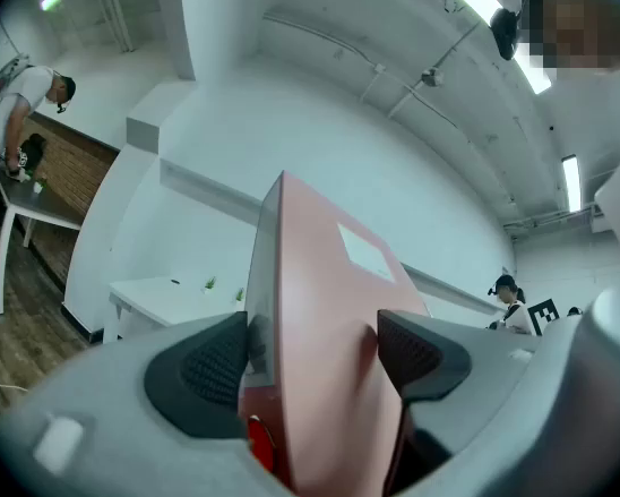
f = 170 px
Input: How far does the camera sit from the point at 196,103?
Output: Roughly 39.0 inches.
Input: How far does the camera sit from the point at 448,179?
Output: Roughly 70.5 inches.
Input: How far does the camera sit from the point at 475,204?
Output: Roughly 77.1 inches.
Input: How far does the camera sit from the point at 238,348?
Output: Roughly 2.9 inches.
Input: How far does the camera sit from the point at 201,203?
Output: Roughly 46.6 inches.
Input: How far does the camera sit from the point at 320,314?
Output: Roughly 3.2 inches.
